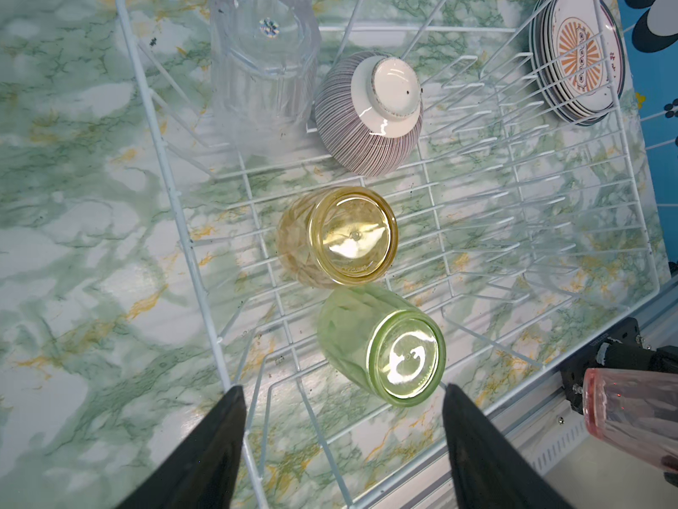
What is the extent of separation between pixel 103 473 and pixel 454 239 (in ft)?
1.304

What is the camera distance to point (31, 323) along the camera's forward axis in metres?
0.221

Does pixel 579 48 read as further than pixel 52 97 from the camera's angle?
Yes

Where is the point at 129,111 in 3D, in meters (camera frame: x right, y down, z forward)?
(-0.178, -0.114, 0.239)

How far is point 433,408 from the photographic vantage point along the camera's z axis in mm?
351

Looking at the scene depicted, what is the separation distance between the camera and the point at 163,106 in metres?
0.242

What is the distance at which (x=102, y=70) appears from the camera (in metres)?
0.231

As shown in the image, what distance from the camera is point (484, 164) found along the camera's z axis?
0.380 meters

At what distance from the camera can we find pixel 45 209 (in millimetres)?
222

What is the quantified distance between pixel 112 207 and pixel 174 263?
0.207 ft

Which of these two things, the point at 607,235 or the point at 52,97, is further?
the point at 607,235

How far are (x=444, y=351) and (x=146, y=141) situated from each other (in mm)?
292

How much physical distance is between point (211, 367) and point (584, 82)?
612 mm

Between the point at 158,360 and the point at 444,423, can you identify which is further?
the point at 158,360

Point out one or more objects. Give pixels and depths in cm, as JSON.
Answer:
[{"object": "amber tumbler", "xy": [341, 236], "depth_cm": 18.4}, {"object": "pink tumbler", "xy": [658, 423], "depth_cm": 26.3}, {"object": "green tumbler", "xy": [398, 356], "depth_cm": 20.0}]

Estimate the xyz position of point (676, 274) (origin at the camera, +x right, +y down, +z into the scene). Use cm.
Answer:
(67.3, 3.8, 55.9)

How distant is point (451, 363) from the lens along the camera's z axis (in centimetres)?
36.1

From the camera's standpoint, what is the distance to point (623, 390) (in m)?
0.290
